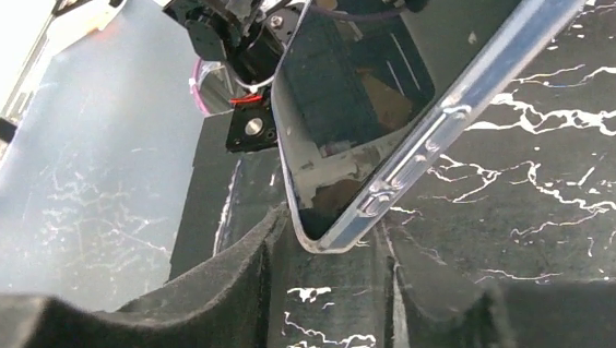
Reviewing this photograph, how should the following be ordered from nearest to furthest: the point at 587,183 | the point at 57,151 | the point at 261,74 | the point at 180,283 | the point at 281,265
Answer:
1. the point at 180,283
2. the point at 281,265
3. the point at 587,183
4. the point at 261,74
5. the point at 57,151

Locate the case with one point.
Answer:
(359, 212)

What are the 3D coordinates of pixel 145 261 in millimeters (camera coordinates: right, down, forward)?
(-157, 85, 480)

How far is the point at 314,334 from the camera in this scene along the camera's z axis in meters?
0.358

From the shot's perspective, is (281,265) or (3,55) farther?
(3,55)

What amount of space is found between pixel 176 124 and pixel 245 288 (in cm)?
50.8

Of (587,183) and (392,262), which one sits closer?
(392,262)

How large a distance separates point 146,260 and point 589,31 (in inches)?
17.79

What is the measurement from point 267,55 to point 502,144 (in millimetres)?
252

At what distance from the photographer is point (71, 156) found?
2.102 feet

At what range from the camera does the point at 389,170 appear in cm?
10.5

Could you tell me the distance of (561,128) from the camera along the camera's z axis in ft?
1.113

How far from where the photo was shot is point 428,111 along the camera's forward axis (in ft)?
0.304

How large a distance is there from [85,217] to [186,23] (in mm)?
272

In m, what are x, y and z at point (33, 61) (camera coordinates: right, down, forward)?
(-0.466, -0.193, 0.844)

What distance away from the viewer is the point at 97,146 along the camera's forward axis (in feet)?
2.044

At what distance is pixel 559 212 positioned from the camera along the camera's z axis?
1.024ft

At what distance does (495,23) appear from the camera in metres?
0.077
